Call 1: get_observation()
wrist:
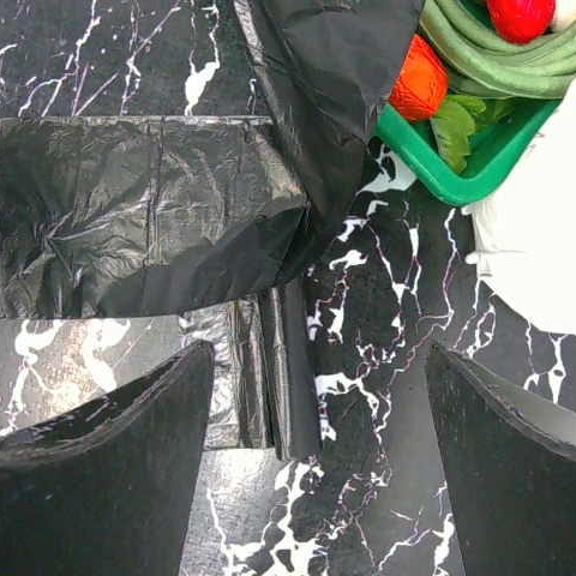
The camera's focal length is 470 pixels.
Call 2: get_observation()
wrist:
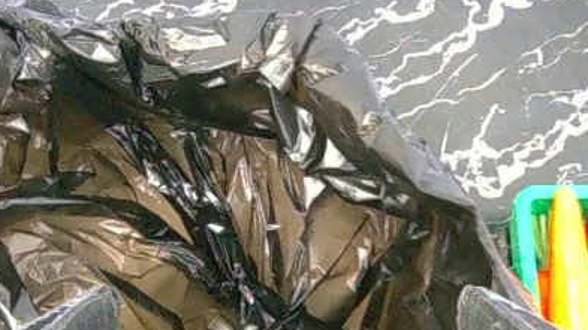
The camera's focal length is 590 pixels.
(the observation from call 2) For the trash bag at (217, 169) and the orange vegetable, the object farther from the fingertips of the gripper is the orange vegetable.
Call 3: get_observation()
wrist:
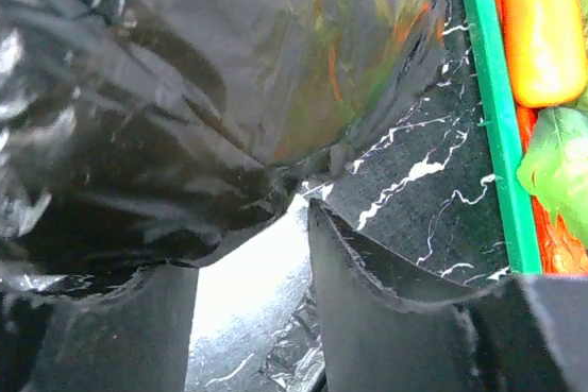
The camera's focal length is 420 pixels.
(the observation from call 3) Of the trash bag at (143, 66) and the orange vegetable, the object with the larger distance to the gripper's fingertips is the orange vegetable.
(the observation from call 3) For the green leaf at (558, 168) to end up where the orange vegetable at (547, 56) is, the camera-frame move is 2 cm to the left, 7 cm up and 1 cm back.
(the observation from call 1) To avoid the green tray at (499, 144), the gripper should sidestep left.
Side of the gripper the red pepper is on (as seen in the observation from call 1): right
